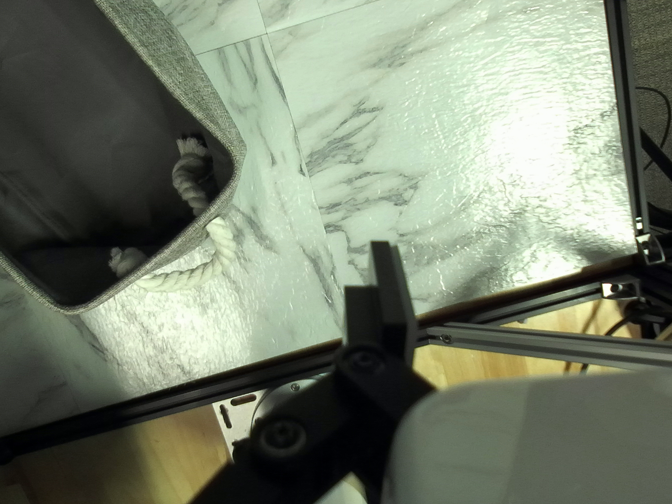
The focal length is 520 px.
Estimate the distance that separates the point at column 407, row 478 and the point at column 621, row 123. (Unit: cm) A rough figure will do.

55 cm

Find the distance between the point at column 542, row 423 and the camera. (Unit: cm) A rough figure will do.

7 cm

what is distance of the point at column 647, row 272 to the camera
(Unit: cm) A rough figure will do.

55 cm

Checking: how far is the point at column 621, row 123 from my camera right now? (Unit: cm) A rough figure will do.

52 cm

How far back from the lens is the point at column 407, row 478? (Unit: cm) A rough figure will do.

7 cm

